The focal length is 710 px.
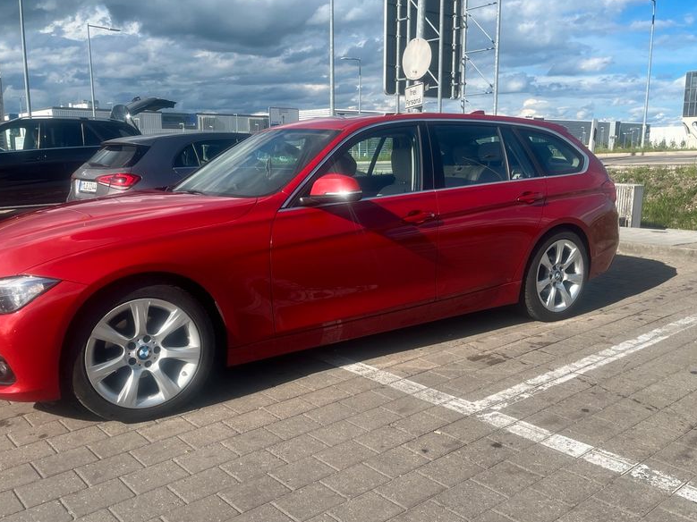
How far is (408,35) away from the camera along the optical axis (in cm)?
1101

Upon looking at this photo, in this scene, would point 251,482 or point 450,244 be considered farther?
point 450,244

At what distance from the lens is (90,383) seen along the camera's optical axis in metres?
3.59

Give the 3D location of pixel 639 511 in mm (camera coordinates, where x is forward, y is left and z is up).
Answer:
(2916, -1194, -1031)

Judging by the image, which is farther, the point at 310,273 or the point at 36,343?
the point at 310,273

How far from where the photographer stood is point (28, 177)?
41.0 feet

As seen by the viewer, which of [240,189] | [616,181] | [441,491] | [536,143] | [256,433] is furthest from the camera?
[616,181]

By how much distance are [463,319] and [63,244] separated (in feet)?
11.2

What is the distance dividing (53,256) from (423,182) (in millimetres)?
2490

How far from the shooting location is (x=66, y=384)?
3599 millimetres

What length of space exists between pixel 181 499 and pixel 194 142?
22.4 ft

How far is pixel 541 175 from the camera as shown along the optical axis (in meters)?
5.69

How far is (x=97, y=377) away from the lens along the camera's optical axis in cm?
361

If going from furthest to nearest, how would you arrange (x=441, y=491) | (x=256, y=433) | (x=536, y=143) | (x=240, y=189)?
1. (x=536, y=143)
2. (x=240, y=189)
3. (x=256, y=433)
4. (x=441, y=491)

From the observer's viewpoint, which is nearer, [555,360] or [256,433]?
[256,433]

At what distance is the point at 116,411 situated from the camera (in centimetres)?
368

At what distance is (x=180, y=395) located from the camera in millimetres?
3845

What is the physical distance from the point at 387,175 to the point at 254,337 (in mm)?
1531

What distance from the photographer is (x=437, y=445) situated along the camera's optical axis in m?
3.50

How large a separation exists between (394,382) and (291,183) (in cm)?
138

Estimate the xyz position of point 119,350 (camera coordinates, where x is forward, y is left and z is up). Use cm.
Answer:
(369, 121, -47)

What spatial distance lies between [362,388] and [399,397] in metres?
0.26

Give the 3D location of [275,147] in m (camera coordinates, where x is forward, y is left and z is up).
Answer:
(4.89, 0.51, 0.79)
